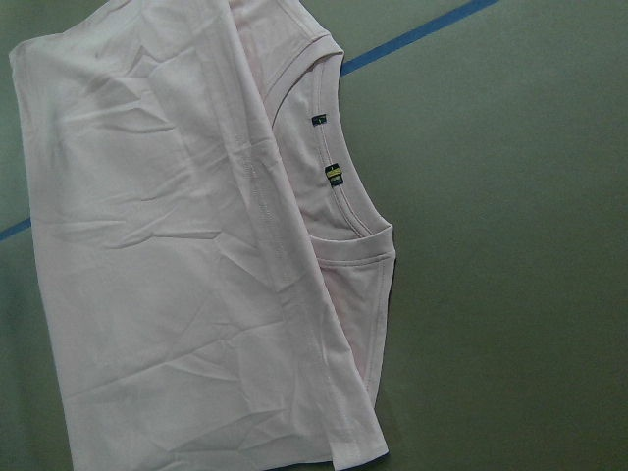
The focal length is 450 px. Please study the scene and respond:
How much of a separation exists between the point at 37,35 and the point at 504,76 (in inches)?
19.93

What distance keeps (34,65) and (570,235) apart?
1.857 ft

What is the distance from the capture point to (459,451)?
0.313 metres

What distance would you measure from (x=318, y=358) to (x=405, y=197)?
0.142m

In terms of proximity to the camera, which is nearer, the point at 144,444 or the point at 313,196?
the point at 313,196

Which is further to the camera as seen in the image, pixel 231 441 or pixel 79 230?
pixel 79 230

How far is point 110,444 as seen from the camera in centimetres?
41.4

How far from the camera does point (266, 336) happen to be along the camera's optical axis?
1.225 feet

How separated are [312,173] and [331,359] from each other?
150 mm

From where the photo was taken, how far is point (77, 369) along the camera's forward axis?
1.447ft

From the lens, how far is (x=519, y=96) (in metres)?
0.324

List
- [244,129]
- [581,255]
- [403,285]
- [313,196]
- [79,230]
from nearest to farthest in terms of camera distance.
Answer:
[581,255]
[403,285]
[313,196]
[244,129]
[79,230]

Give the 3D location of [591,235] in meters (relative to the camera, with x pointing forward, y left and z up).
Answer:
(0.299, -0.182, -0.001)

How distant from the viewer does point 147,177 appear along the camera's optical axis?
43.5 centimetres

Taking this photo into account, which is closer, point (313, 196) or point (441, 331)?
point (441, 331)

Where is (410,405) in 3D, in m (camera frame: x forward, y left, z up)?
(0.328, -0.069, -0.124)

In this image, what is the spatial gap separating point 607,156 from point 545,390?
160 mm

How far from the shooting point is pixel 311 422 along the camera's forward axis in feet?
1.154

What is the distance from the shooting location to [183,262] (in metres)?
0.410

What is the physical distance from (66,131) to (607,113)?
0.495 meters

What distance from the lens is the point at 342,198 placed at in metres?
0.363

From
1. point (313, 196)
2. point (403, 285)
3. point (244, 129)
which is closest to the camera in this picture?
point (403, 285)

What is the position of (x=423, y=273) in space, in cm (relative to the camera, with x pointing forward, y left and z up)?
(33.5, -8.0, -2.9)
